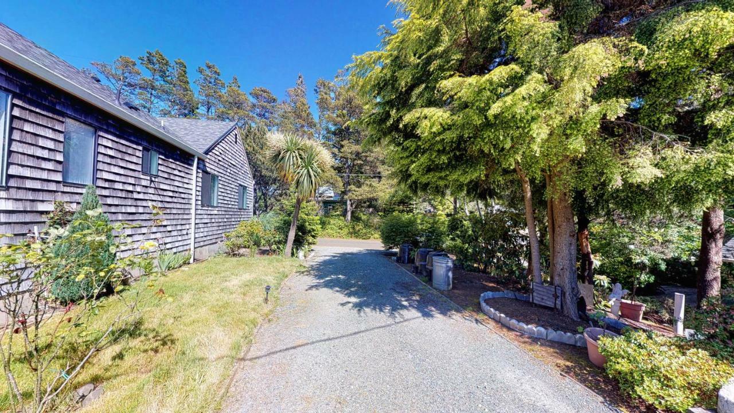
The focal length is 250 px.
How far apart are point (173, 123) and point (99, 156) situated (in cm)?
718

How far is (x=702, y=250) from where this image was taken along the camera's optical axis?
18.2ft

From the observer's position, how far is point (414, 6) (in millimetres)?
4480

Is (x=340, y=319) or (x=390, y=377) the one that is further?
(x=340, y=319)

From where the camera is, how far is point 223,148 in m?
10.4

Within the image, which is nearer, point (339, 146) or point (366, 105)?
point (366, 105)

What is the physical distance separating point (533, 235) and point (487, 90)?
3577 mm

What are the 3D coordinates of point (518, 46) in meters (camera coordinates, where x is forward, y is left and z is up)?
(3.62, -2.18, 2.31)

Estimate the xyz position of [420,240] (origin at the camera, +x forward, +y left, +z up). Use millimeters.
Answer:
(10148, -2164, -1377)

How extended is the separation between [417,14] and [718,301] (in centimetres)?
582

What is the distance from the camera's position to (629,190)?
4.08m

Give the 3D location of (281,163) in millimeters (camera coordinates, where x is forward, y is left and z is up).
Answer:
(9203, 3117, 1585)

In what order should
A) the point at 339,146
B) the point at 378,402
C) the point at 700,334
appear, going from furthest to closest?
the point at 339,146 > the point at 700,334 > the point at 378,402

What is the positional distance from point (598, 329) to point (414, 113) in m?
4.20

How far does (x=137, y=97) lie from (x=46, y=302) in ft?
110

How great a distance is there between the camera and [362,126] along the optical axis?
17.9 ft

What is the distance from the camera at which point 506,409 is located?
2506 mm

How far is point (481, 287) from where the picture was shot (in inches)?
269

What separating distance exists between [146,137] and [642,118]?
9916 mm

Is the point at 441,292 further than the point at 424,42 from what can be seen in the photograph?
Yes

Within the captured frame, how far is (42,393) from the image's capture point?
7.54 ft

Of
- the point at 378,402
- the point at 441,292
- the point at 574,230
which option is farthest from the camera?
the point at 441,292

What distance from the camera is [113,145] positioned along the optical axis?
5.38 meters
